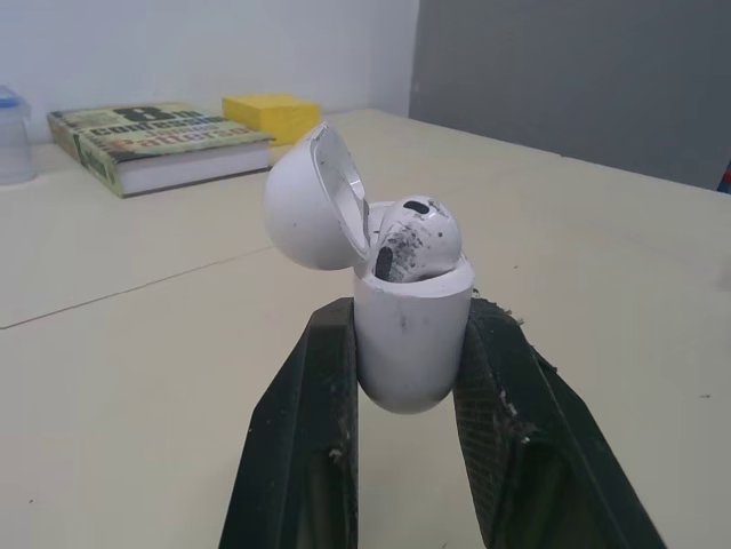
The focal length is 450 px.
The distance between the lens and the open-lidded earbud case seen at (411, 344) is 73 millimetres.
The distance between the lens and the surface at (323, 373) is 66 millimetres.
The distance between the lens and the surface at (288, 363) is 69 millimetres.
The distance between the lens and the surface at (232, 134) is 464 millimetres.
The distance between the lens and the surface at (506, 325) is 75 millimetres.
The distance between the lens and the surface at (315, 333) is 74 millimetres.
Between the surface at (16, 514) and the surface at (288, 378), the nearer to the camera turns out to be the surface at (288, 378).
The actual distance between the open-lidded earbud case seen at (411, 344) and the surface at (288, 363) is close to 20 millimetres.
